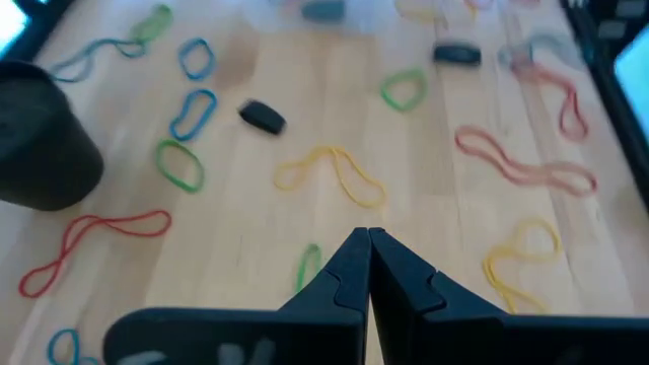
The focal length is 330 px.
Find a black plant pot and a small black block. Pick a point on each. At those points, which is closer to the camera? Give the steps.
Black plant pot: at (51, 156), depth ≈ 26.8 cm
Small black block: at (258, 113), depth ≈ 35.8 cm
Compare the depths: 26.8 < 35.8
Closer to the camera: black plant pot
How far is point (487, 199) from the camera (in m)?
0.326
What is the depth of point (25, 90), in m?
0.285
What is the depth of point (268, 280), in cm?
29.0
